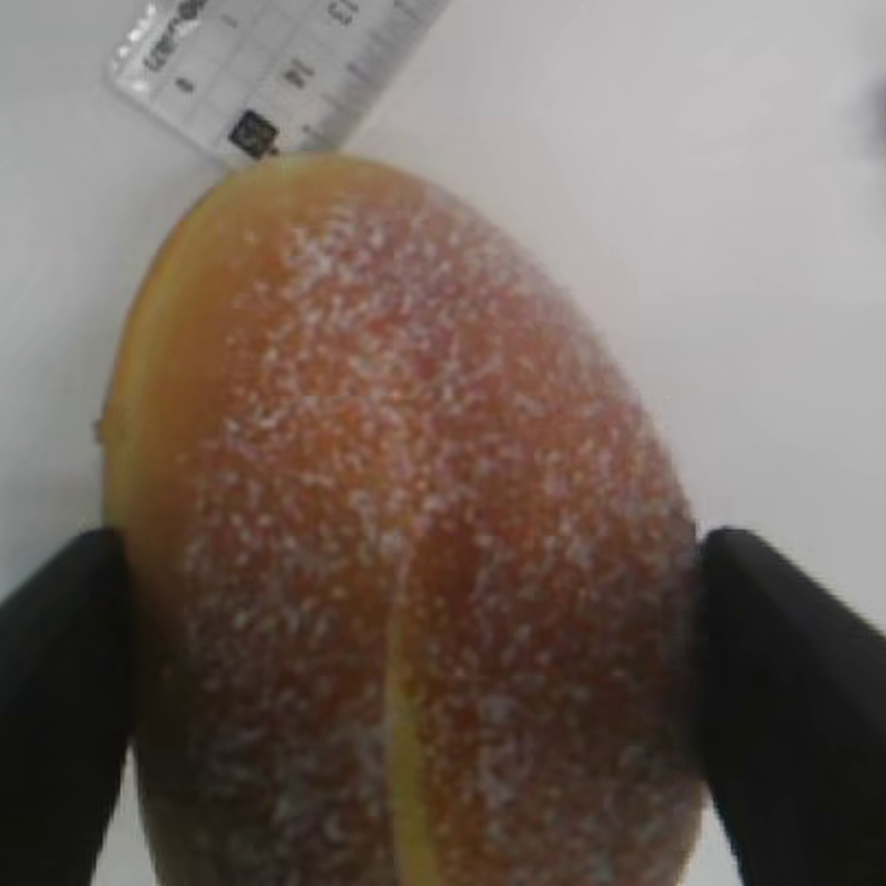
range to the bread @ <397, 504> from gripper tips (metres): 0.029
